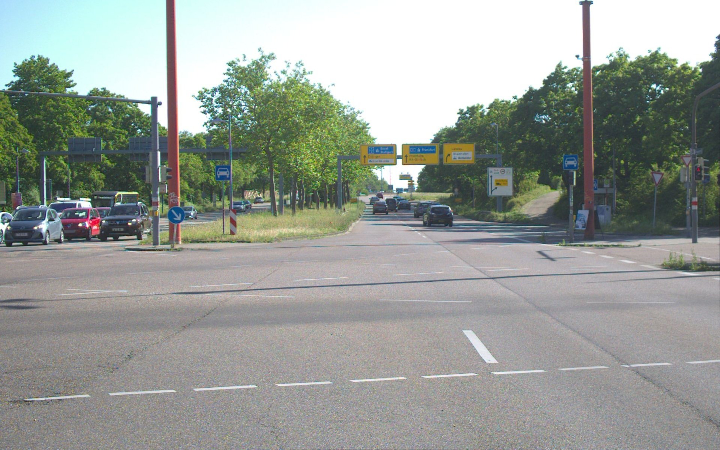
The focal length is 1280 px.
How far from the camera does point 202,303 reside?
64.2 ft

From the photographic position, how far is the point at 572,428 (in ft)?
29.8

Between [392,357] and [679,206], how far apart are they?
65.2m

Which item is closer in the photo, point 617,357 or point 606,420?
point 606,420

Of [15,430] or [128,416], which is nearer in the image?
[15,430]

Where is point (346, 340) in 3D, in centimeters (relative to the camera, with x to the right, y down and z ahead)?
(-13, 135, 1458)

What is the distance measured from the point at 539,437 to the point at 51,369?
541cm

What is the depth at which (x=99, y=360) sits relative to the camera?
12.7 meters

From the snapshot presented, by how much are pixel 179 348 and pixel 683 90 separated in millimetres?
62055

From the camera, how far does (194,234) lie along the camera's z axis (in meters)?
49.3

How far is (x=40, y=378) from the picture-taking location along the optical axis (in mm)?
11725

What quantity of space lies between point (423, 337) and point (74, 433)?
22.1 feet

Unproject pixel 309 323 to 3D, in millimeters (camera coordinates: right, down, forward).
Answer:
(-608, 1312, 16405)

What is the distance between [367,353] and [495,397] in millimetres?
3146

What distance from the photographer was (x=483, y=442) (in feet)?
28.1

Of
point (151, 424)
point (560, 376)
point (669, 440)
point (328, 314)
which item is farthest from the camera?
point (328, 314)

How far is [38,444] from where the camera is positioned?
856 cm

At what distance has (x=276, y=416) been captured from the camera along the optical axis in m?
9.55

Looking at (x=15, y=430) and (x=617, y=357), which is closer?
(x=15, y=430)

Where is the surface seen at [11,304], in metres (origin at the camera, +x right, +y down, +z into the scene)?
(-5.27, 1.27, 19.58)

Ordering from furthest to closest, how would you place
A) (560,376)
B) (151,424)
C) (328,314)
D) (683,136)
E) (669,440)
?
(683,136), (328,314), (560,376), (151,424), (669,440)

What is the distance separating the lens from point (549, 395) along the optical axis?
1076 centimetres

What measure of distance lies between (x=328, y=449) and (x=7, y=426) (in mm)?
2447
